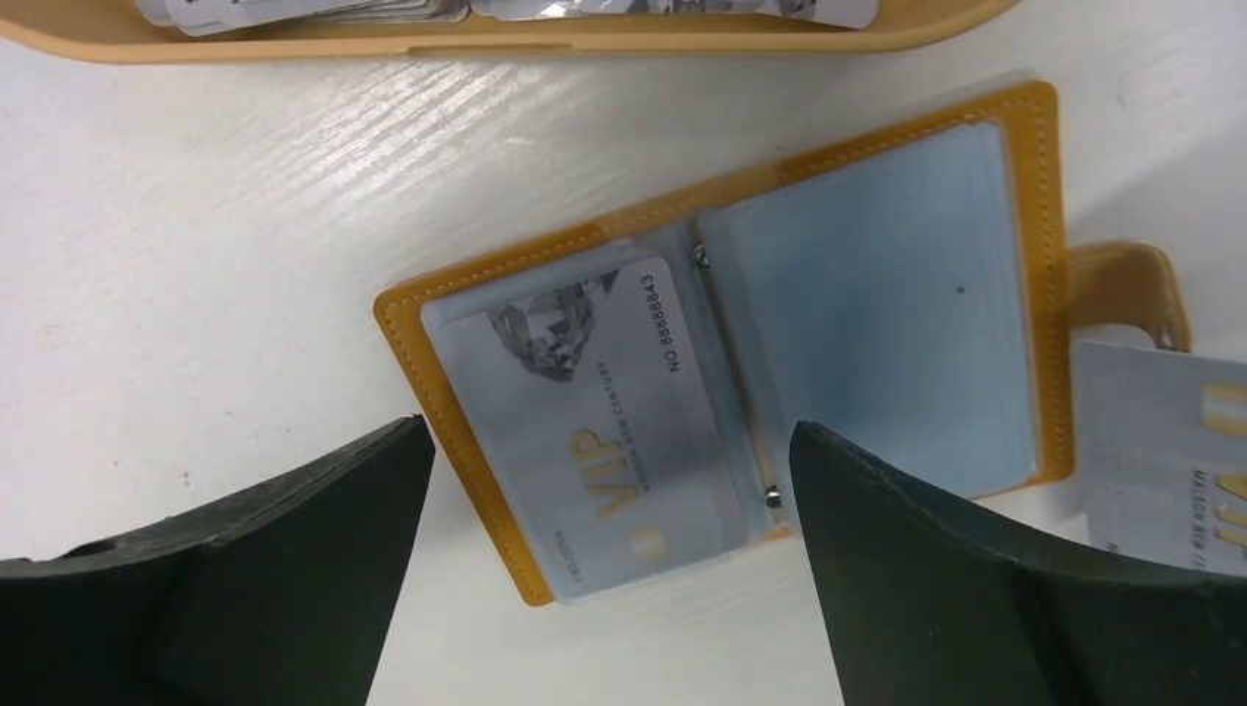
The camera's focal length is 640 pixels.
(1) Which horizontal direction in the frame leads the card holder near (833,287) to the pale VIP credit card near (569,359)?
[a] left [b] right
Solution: [a] left
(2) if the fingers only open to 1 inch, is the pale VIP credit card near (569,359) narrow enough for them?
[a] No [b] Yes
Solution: [a] No
